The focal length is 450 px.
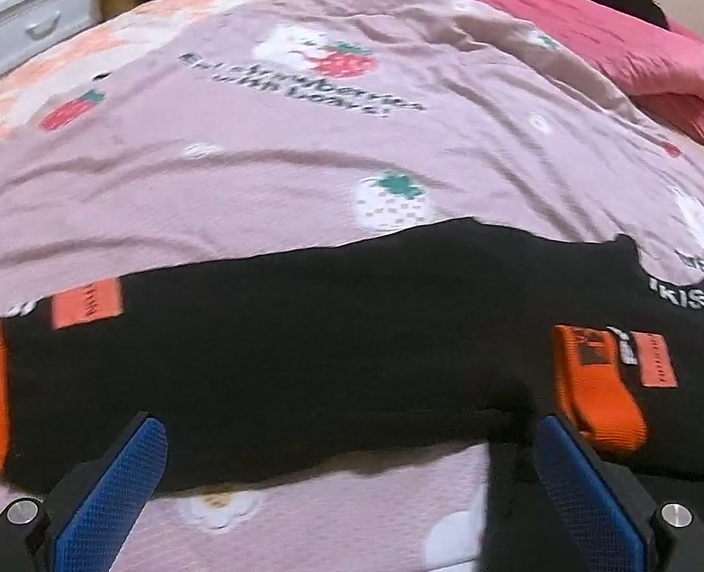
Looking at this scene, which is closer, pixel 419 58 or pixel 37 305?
pixel 37 305

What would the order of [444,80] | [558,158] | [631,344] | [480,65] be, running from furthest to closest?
[480,65]
[444,80]
[558,158]
[631,344]

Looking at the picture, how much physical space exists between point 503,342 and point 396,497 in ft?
0.366

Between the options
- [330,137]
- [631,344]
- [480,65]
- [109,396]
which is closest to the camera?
[109,396]

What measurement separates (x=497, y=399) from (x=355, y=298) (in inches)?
3.86

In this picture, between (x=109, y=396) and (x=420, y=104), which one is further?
(x=420, y=104)

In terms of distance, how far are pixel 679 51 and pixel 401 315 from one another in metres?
0.948

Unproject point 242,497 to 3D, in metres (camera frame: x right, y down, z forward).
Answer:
(-0.049, 0.094, 0.183)

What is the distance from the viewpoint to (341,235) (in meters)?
0.304

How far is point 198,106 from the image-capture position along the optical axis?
37.0cm

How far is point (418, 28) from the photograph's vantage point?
57.5cm

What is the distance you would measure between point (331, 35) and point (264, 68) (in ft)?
0.505

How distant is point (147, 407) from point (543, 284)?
258 millimetres

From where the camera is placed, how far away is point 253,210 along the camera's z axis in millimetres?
302

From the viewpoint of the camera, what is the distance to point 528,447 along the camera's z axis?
217mm

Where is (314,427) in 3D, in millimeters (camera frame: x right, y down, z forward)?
(-17, 65, 201)

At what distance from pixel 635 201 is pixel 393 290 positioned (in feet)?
1.248

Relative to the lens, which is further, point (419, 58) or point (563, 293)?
point (419, 58)

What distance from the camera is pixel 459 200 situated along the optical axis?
360 millimetres

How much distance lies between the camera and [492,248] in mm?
301

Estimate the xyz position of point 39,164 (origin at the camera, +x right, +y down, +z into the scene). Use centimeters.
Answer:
(-24.5, -9.7, 28.6)

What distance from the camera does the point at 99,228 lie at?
0.870 feet

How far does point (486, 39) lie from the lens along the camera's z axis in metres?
0.580
